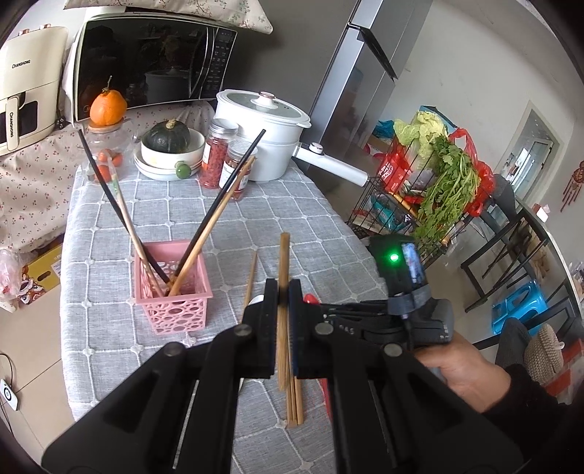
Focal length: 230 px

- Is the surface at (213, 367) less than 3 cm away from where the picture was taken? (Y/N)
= N
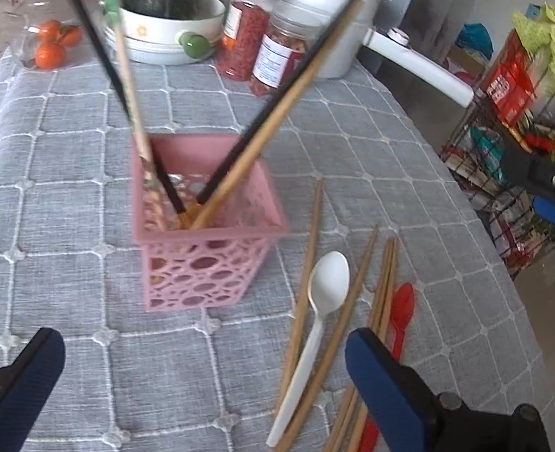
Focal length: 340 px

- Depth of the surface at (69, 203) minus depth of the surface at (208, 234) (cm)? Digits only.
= 8.3
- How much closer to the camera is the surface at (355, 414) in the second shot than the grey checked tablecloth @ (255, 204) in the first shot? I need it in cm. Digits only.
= 26.5
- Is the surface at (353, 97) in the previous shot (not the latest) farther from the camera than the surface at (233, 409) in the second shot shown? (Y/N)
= Y
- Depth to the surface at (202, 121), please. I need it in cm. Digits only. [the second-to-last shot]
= 67.0
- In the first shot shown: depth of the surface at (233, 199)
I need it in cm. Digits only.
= 47.0
